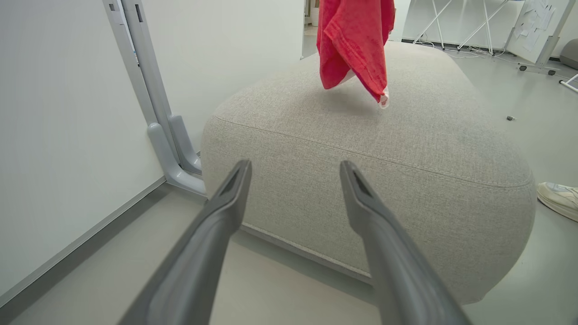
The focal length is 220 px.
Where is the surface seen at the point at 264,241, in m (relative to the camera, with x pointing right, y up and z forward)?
(-0.062, -0.218, 0.548)

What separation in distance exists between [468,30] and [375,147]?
3918 mm

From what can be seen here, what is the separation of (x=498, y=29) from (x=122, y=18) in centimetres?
415.7

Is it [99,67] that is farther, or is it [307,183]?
[99,67]

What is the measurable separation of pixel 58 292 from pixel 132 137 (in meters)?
0.364

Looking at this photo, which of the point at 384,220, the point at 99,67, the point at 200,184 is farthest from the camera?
the point at 200,184

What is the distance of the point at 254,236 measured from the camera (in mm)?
558

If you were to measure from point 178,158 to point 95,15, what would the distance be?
384 millimetres

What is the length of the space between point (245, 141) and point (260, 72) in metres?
0.695

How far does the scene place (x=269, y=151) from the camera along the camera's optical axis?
13.86 inches

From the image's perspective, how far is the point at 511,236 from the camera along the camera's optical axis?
0.265 metres

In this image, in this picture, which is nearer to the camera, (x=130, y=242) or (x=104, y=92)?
(x=104, y=92)

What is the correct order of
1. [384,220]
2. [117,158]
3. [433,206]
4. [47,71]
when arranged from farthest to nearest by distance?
[117,158] → [47,71] → [433,206] → [384,220]

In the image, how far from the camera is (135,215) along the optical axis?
23.83 inches

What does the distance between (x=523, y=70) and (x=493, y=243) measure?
10.218ft

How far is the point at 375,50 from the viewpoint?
0.951 feet

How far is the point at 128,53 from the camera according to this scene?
0.475 meters

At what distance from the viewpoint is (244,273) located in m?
0.482

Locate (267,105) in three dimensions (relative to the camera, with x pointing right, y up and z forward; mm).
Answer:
(-38, 86, 392)

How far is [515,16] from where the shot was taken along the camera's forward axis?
8.704ft

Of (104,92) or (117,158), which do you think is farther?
(117,158)

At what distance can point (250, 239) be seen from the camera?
0.552 meters

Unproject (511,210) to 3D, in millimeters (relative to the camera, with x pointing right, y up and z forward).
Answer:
(272, -69, 258)
